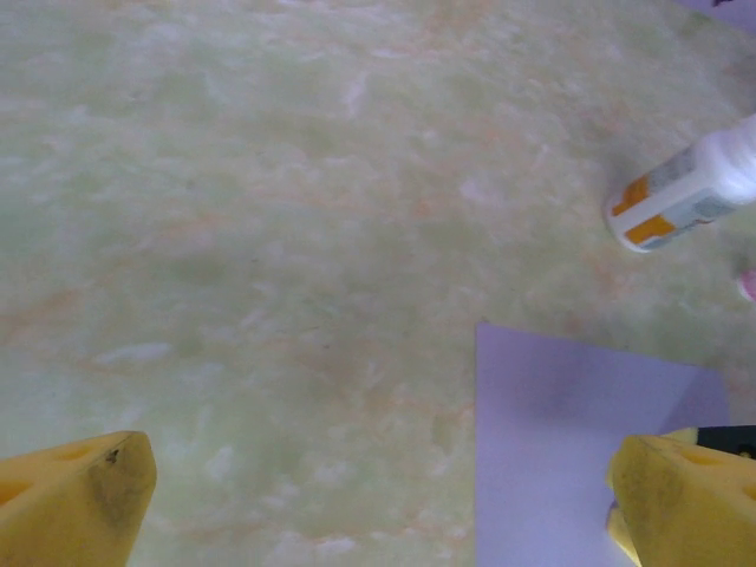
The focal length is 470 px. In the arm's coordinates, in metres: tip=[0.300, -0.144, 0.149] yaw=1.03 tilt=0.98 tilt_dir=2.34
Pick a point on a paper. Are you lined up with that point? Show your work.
Paper: pixel (560, 402)
Spot straight below the gripper: (279, 460)
Error right in the image ≈ 0.161 m
Error up in the image ≈ 0.037 m
Image right, in the arm's axes = (cos(yaw), sin(yaw)) = (cos(1.03), sin(1.03)) = (0.515, 0.857)
Image up, in the arm's axes = (-sin(yaw), cos(yaw)) = (-0.857, 0.515)
Move = error right * image right + error up * image up = 0.161 * (0.515, 0.857) + 0.037 * (-0.857, 0.515) = (0.051, 0.157) m
Target = tip + move = (0.300, -0.144) + (0.051, 0.157) = (0.351, 0.013) m
Length of the move = sqrt(0.051^2 + 0.157^2) = 0.165 m
Lined up (within 0.02 m)? 0.165 >= 0.02, so no
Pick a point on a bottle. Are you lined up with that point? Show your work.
Bottle: pixel (702, 183)
Spot straight below the gripper: (279, 460)
Error right in the image ≈ 0.225 m
Error up in the image ≈ 0.159 m
Image right, in the arm's axes = (cos(yaw), sin(yaw)) = (cos(1.03), sin(1.03)) = (0.515, 0.857)
Image up, in the arm's axes = (-sin(yaw), cos(yaw)) = (-0.857, 0.515)
Move = error right * image right + error up * image up = 0.225 * (0.515, 0.857) + 0.159 * (-0.857, 0.515) = (-0.020, 0.275) m
Target = tip + move = (0.300, -0.144) + (-0.020, 0.275) = (0.280, 0.131) m
Length of the move = sqrt((-0.020)^2 + 0.275^2) = 0.276 m
Lined up (within 0.02 m)? 0.276 >= 0.02, so no
